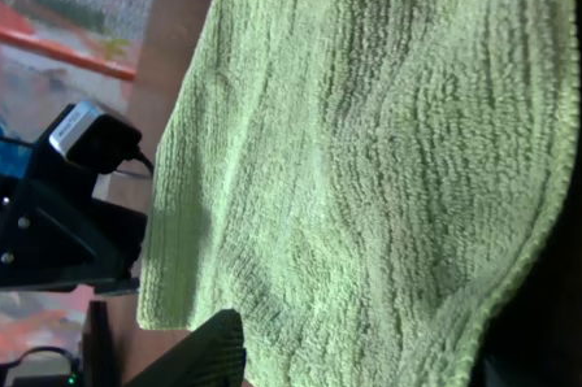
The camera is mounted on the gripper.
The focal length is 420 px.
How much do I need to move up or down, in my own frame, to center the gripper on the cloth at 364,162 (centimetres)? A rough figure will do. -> The cloth at 364,162 is 3 centimeters up.
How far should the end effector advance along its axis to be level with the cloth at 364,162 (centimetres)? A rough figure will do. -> About 3 centimeters, forward only.
